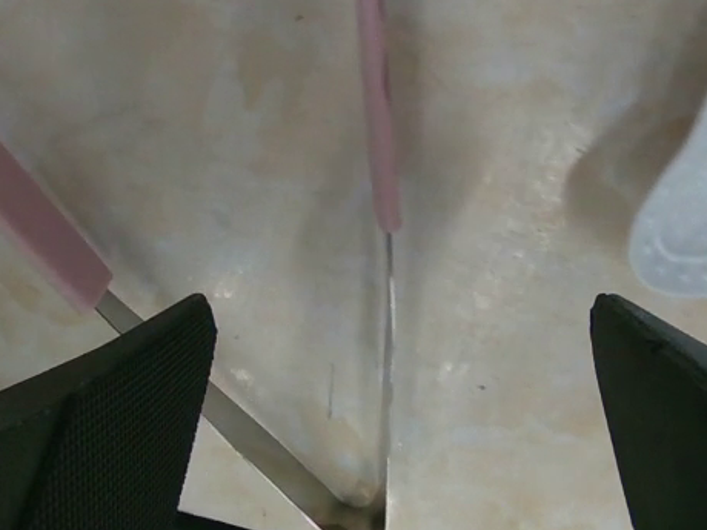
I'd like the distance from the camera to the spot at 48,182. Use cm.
Looks like 18.7 centimetres.
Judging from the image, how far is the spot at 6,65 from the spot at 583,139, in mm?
About 158 millimetres.
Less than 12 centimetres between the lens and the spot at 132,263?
no
